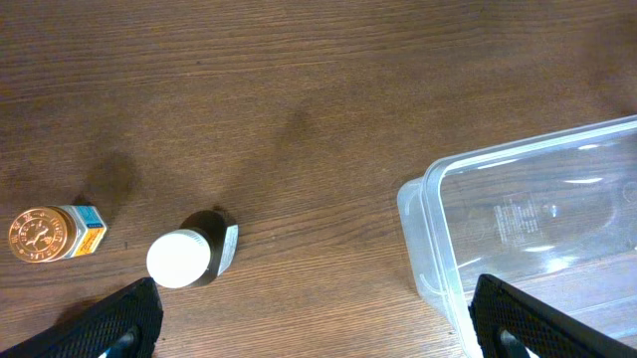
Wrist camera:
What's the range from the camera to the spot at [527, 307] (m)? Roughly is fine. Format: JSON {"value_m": 0.07}
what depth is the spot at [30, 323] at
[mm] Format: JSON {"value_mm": 264}
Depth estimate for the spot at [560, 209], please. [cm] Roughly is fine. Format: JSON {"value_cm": 31}
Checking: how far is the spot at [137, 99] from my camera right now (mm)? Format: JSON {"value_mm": 290}
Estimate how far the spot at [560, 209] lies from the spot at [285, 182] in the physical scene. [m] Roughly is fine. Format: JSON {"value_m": 0.27}
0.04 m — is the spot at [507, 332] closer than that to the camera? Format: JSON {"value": false}
